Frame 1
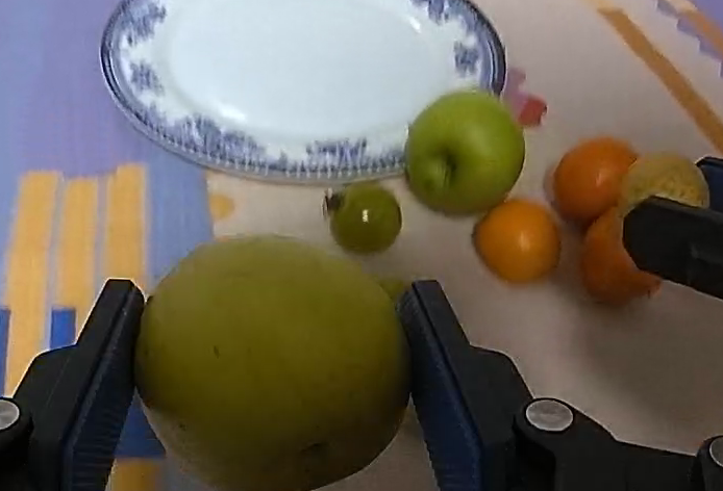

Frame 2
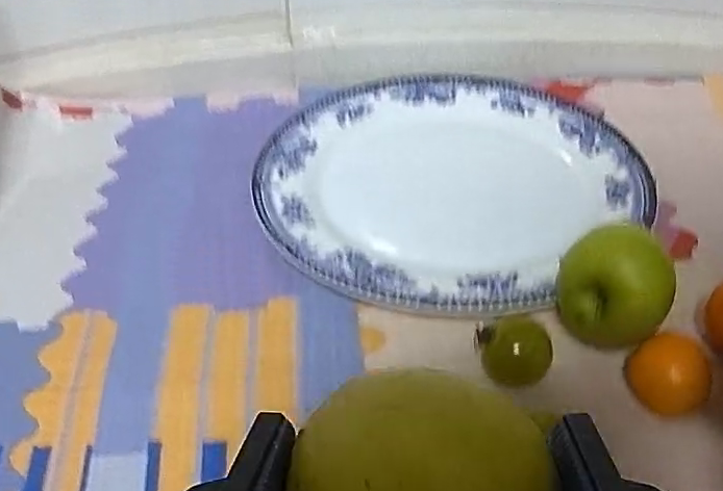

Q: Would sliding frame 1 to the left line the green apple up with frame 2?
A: No.
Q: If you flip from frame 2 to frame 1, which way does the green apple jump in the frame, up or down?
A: Up.
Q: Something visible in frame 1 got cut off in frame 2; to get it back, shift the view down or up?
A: Down.
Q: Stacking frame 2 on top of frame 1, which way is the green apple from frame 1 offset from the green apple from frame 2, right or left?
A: Left.
